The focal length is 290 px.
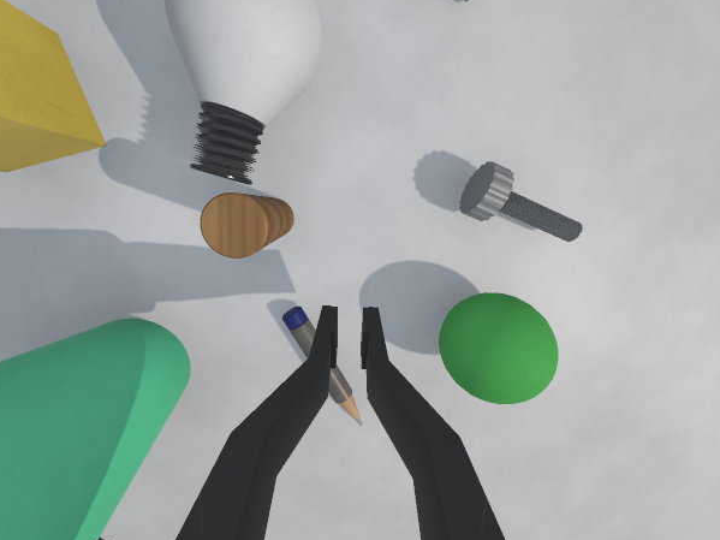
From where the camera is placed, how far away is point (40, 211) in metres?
0.146

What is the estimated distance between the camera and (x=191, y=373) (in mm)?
173

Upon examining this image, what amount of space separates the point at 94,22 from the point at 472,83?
0.187 m

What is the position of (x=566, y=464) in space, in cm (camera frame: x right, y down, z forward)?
(15.2, 14.3, 21.6)

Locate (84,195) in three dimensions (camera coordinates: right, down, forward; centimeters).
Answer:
(-14.2, -3.9, 14.6)

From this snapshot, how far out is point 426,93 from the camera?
15.1 centimetres

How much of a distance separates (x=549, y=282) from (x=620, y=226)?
5.4 cm

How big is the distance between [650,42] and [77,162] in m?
0.310

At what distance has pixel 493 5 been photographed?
0.475 ft

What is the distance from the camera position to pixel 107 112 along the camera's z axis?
0.139 meters

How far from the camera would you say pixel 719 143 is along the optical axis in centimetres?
17.2

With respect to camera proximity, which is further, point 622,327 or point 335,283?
point 622,327

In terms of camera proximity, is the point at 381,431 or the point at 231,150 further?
the point at 381,431

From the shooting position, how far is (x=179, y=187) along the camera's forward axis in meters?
0.150

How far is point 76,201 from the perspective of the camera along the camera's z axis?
14.6cm

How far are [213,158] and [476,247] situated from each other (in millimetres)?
145
